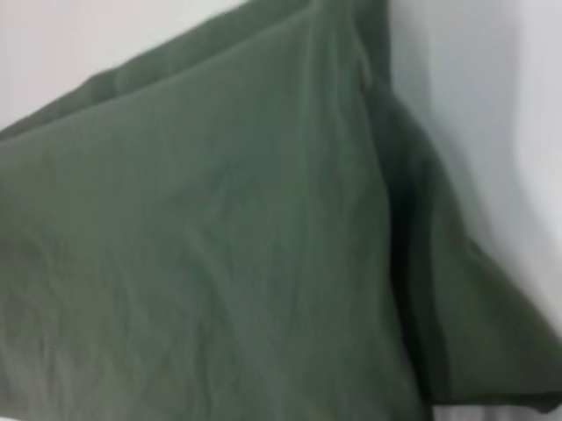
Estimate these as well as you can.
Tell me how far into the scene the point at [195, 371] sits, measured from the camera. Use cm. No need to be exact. I'd estimate 28 cm.
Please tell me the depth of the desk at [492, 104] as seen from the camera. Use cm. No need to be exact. It's 19 cm away.
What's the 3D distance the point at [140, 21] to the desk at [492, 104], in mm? About 221 mm apart.
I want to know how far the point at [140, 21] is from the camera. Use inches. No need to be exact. Roughly 13 in.
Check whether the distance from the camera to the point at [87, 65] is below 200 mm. no
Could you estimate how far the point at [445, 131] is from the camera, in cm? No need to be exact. Around 20 cm.
